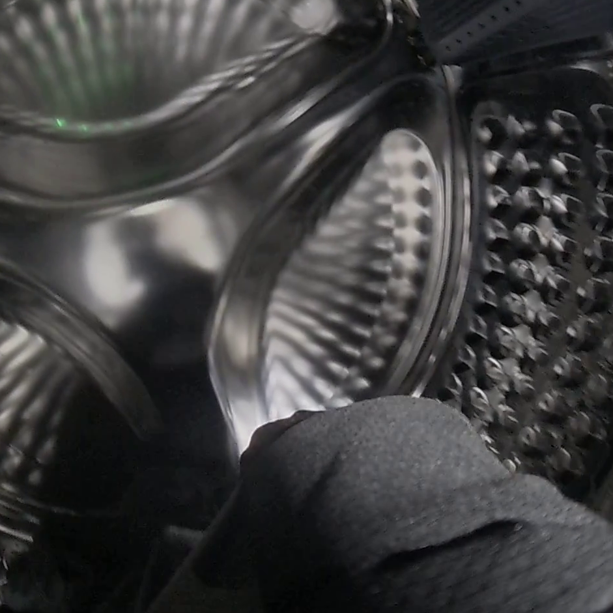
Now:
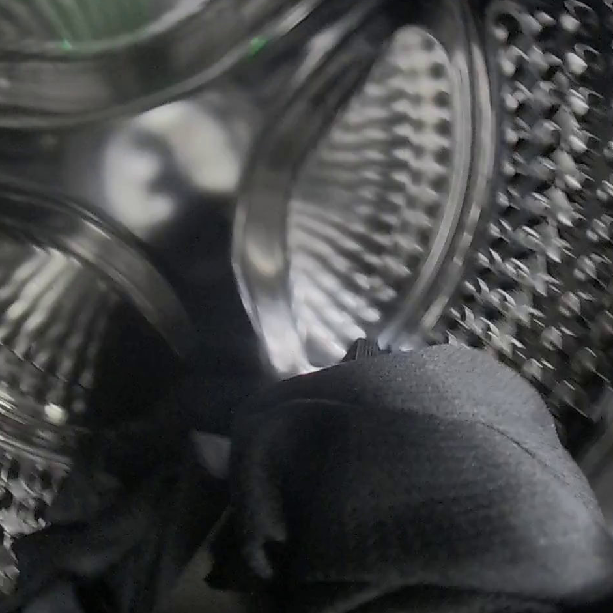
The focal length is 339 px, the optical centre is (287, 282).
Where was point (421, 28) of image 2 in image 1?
[408, 129]
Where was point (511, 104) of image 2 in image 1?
[491, 205]
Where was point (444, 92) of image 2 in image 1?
[426, 190]
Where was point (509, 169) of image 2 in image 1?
[486, 267]
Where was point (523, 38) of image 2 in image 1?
[507, 142]
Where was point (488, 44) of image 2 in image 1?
[472, 147]
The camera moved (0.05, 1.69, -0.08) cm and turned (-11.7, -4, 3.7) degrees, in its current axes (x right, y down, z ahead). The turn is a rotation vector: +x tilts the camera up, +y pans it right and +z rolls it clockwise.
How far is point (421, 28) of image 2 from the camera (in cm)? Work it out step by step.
Match in image 1: (408, 129)
Lens distortion: too large to triangulate
Depth by eye ≈ 17.7 cm
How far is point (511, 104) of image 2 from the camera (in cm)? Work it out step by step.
Match in image 1: (491, 205)
Lens distortion: too large to triangulate
Depth by eye ≈ 19.2 cm
